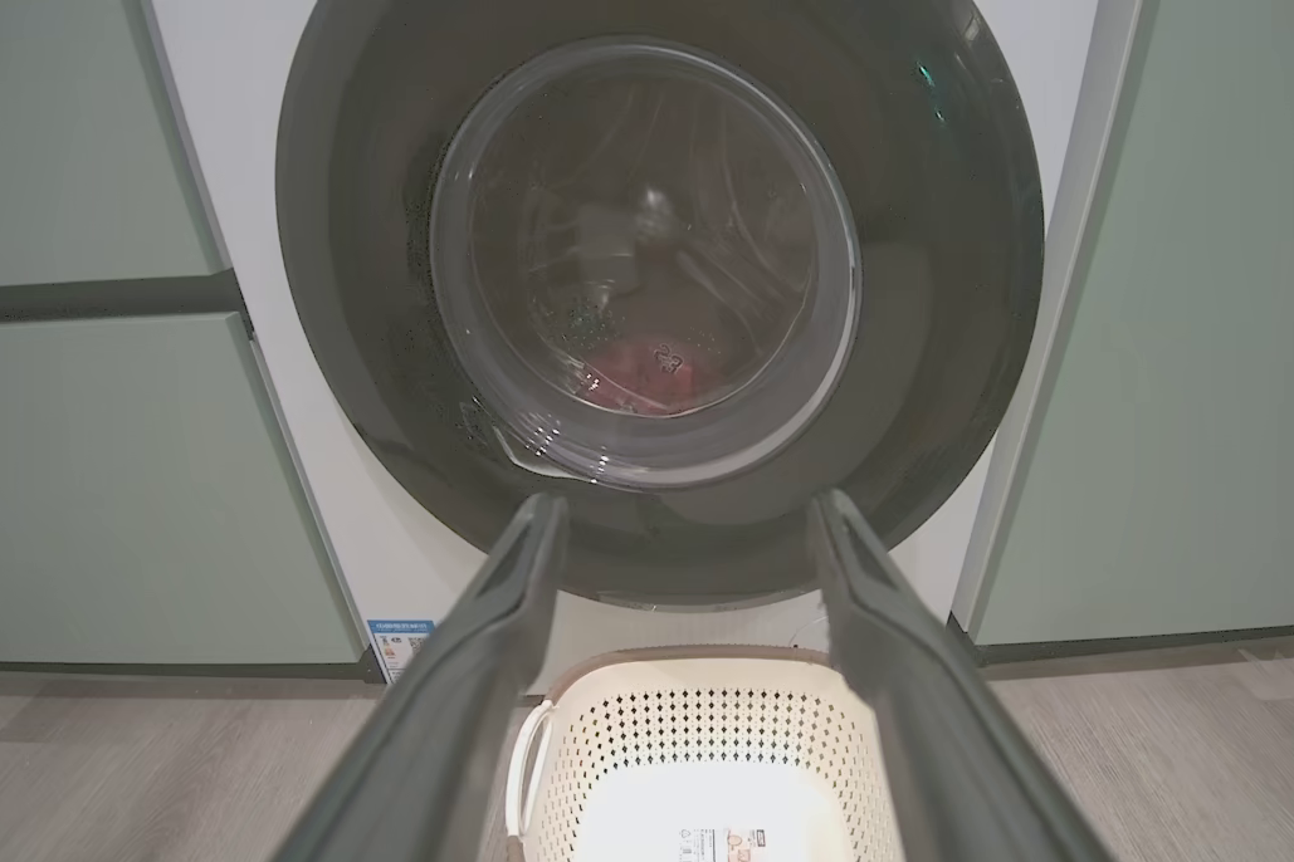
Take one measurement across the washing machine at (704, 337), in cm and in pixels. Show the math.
Real span ~ 53.9 cm
Edges: (254, 337), (1034, 337)
Span in pixels = 1034 - 254 = 780 px
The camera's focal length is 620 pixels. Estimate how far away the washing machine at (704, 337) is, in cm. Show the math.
Depth = focal length * real span / span in pixels = 620 * 53.9 / 780 = 42.8 cm
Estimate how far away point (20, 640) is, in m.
0.635
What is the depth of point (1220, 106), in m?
0.409
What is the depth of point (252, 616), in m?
0.613
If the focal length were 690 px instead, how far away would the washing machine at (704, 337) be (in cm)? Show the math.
Depth = focal length * real span / span in pixels = 690 * 53.9 / 780 = 47.7 cm
